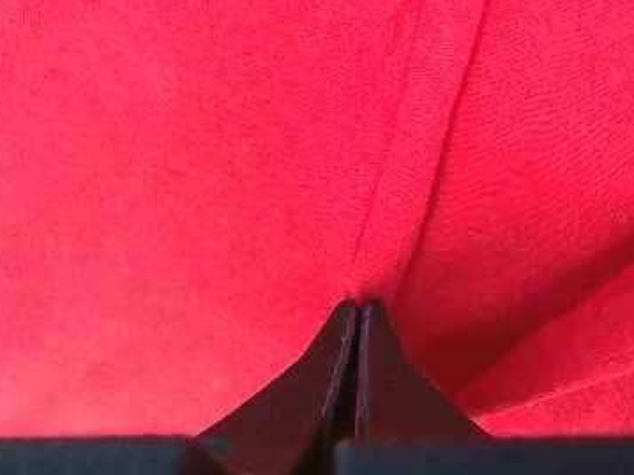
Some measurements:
the red cloth seen at x=573, y=80 L-R distance from jaws:
0.04 m to the right
the red cloth seen at x=573, y=80 forward distance from tips along the tool axis:
0.01 m
